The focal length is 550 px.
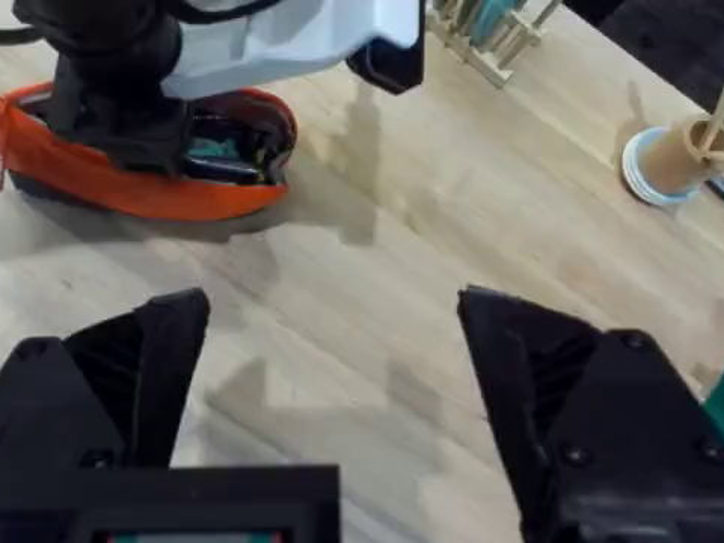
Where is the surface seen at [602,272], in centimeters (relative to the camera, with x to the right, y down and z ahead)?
(23.3, 0.0, 55.0)

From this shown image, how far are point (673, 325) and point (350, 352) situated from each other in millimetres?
324

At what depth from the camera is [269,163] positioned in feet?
1.506

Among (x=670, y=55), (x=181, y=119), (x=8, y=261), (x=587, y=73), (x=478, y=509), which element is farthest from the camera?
(x=670, y=55)

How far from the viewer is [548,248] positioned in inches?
21.28

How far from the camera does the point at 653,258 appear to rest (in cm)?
56.7

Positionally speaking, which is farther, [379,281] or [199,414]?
[379,281]

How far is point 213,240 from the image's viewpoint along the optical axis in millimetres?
465

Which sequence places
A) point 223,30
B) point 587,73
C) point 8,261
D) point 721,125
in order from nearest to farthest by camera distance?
point 223,30
point 8,261
point 721,125
point 587,73

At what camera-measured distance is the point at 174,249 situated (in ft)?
1.495

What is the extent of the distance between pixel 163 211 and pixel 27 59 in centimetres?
19.6

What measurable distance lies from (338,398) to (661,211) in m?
0.384

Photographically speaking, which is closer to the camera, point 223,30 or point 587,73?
point 223,30

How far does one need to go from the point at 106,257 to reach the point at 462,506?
0.363 meters

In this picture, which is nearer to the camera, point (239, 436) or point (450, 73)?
point (239, 436)

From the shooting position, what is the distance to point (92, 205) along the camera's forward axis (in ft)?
1.462

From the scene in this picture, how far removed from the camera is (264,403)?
1.478 ft

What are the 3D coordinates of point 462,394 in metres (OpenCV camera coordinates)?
(0.088, 0.108, 0.493)

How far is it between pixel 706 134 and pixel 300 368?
0.423m

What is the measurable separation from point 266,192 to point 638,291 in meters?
0.377

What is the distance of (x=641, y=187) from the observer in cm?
56.1

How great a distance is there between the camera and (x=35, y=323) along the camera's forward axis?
0.419 m

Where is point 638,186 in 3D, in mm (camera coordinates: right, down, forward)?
(273, -85, 562)
